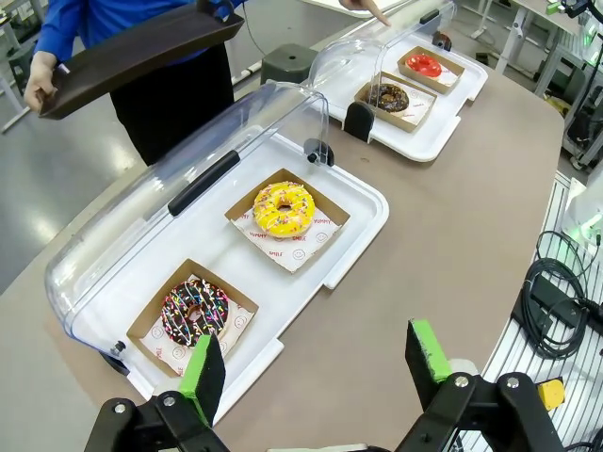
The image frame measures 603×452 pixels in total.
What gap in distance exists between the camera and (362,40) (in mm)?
502

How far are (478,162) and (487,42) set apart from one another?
3054 mm

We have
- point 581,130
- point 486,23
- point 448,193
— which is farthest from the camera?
point 486,23

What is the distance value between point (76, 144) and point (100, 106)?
38.0 centimetres

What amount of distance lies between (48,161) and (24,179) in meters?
0.217

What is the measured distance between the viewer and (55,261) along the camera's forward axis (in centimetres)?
31.3

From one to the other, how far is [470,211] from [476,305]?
174 mm

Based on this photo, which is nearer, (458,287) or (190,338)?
(190,338)

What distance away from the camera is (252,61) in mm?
2154

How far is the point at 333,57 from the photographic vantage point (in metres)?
0.543

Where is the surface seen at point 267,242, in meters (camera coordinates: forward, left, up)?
(0.505, 0.050, -0.017)

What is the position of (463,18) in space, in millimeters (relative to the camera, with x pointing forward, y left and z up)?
(2916, -1774, 2322)

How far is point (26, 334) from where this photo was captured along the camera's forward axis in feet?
3.844

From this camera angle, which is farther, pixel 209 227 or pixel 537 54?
pixel 537 54

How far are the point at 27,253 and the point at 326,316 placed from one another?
181.1 centimetres

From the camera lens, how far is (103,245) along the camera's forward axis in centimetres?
31.2

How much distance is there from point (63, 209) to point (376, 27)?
71.44 inches

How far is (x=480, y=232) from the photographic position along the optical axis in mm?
532

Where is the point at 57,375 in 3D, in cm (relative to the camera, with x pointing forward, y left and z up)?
(109.7, 103.5, -61.6)

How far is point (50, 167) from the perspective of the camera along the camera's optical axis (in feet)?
5.723

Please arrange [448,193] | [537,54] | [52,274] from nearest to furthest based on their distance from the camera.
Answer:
1. [52,274]
2. [448,193]
3. [537,54]

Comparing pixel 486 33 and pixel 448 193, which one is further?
pixel 486 33

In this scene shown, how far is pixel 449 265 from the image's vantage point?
50.2cm
